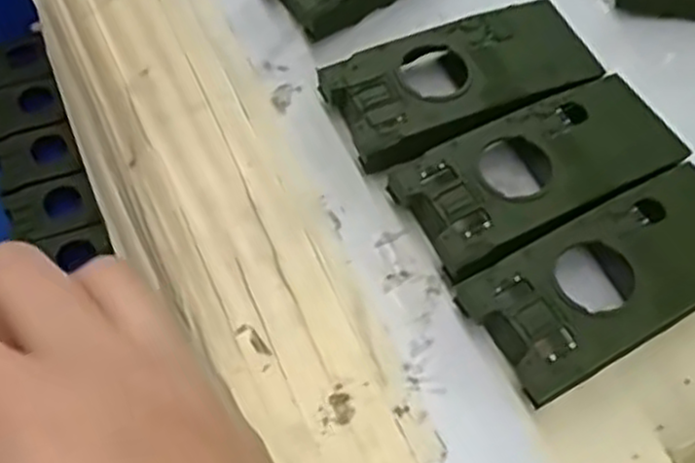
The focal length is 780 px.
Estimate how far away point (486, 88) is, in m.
0.298
